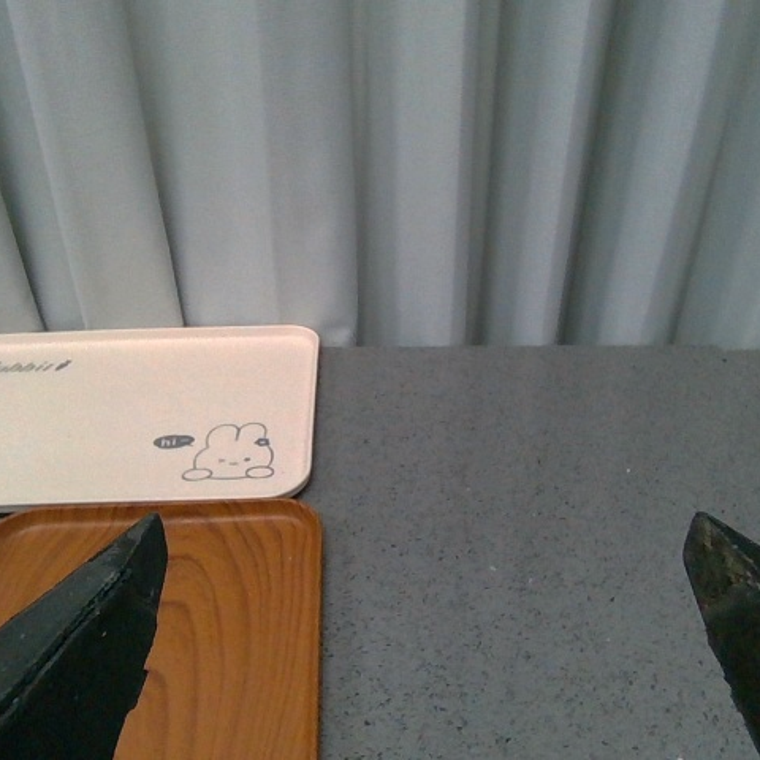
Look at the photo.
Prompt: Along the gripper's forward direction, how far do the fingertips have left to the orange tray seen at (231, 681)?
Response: It's 12.9 centimetres.

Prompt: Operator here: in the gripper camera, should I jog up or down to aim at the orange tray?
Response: It has to go down to point at the orange tray.

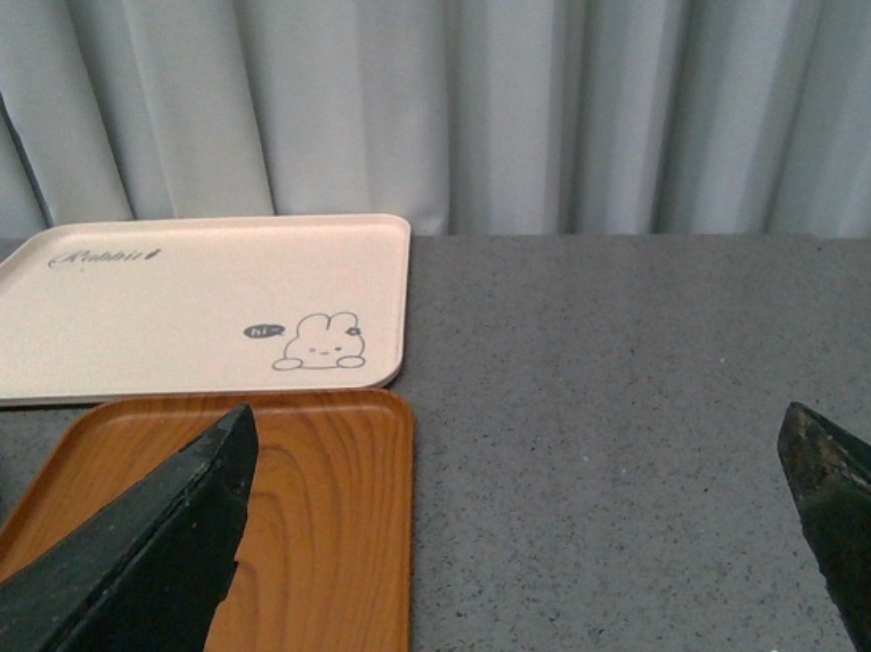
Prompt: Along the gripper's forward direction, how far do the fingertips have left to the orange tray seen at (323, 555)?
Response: It's 13.9 centimetres.

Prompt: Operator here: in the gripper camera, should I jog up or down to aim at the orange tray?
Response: It has to go down to point at the orange tray.

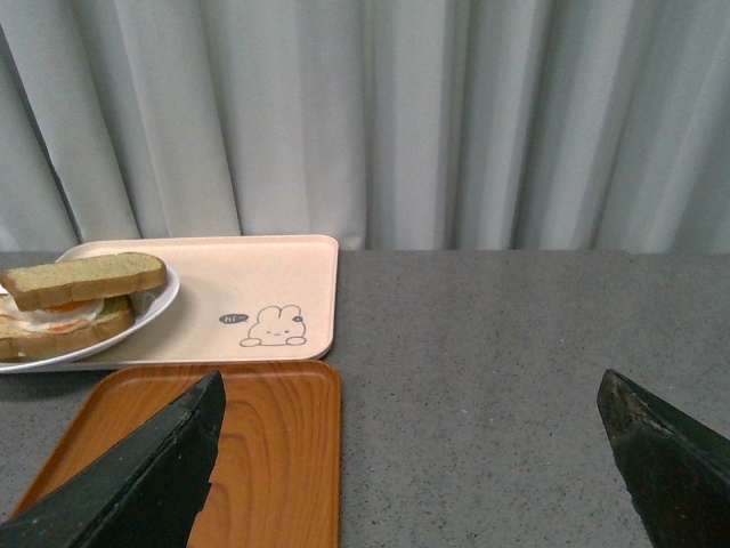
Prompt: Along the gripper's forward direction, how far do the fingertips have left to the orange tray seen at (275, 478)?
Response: It's 13.9 centimetres.

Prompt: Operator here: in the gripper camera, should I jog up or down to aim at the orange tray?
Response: It has to go down to point at the orange tray.

